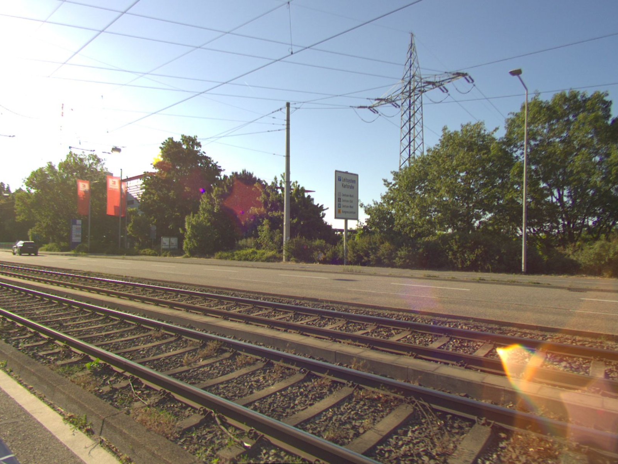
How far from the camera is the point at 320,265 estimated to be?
24.7 meters

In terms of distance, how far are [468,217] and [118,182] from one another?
125 feet

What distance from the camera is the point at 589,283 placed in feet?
49.2

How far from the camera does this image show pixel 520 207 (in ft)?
75.2

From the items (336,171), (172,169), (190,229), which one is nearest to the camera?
(336,171)

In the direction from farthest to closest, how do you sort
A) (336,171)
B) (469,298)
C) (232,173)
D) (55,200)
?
(55,200) → (232,173) → (336,171) → (469,298)

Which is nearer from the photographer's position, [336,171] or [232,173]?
[336,171]

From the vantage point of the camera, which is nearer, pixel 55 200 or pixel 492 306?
pixel 492 306

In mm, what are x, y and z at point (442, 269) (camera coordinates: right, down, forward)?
(7050, 1932, 21103)

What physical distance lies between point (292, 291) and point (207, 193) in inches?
1340

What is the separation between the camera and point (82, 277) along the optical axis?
51.5 feet

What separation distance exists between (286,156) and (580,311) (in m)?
21.9

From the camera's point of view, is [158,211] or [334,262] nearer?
[334,262]

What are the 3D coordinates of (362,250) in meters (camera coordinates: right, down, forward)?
(3.27, 1.11, 23.95)

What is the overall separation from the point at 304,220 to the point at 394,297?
23272 millimetres

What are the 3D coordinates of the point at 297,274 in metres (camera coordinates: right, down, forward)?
(-0.62, 2.09, 19.68)

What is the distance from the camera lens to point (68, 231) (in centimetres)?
5642

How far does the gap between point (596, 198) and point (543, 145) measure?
6.73m

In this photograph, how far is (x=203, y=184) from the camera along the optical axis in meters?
43.7

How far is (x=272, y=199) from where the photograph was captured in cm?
3370

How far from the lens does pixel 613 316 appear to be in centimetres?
831

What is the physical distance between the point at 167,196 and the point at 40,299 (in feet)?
119

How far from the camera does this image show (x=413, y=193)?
2818 centimetres
